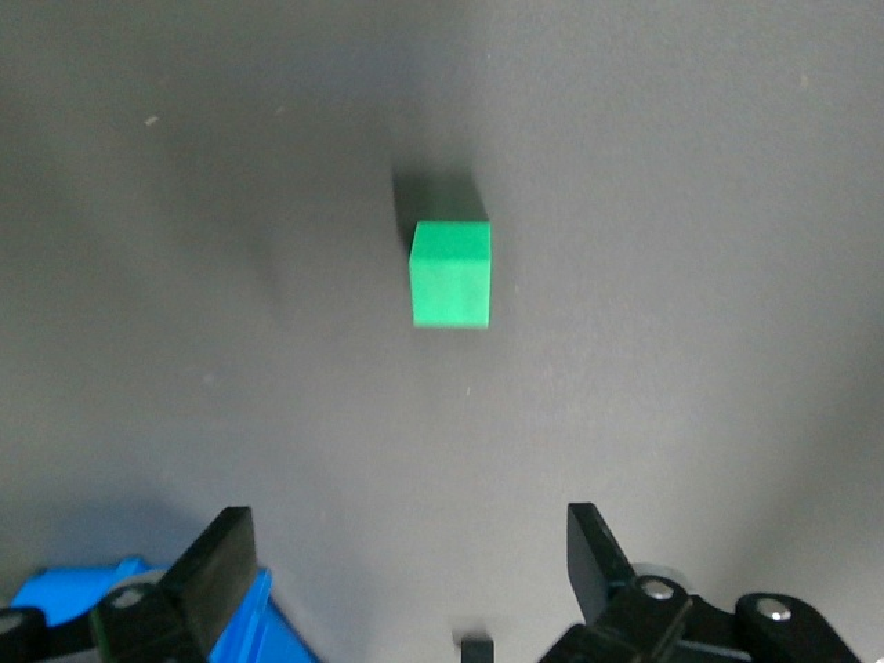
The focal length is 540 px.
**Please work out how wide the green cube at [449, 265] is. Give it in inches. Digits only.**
1.4

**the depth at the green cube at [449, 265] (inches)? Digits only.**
9.2

